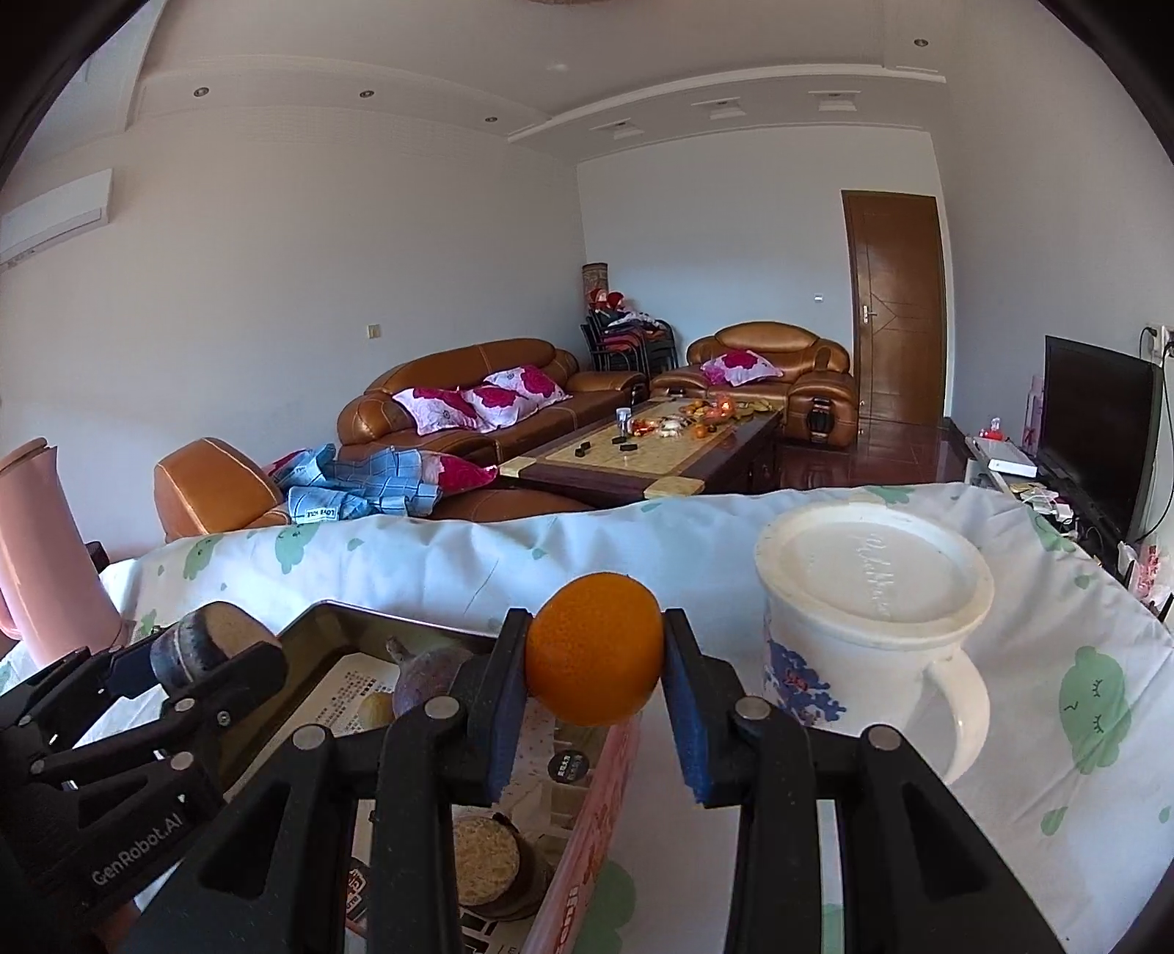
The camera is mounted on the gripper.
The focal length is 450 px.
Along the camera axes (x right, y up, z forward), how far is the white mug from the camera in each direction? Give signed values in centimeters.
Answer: (10.0, -3.1, 13.2)
